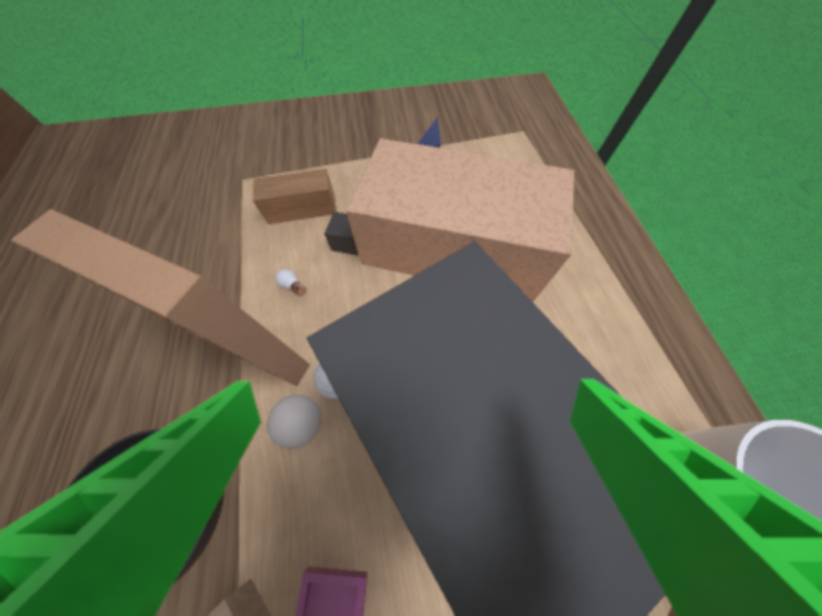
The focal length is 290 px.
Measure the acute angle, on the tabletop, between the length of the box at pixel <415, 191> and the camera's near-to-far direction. 74 degrees
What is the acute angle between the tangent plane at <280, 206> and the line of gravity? 0 degrees
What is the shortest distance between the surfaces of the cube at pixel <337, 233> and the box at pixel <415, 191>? 0.009 m
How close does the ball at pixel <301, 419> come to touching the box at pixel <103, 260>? 0.014 m
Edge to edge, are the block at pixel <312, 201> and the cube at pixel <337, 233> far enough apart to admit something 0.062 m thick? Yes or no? No
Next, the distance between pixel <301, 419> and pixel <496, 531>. 0.205 m
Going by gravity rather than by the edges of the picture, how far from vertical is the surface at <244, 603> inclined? 0 degrees
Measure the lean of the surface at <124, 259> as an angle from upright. 90 degrees
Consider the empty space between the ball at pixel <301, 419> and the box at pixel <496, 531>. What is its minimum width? 0.045 m
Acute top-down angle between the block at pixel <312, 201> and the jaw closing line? 11 degrees
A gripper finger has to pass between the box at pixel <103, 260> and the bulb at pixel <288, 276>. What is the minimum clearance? 0.062 m
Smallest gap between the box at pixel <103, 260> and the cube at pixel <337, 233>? 0.138 m
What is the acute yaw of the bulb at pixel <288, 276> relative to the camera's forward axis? 51 degrees
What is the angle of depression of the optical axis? 64 degrees
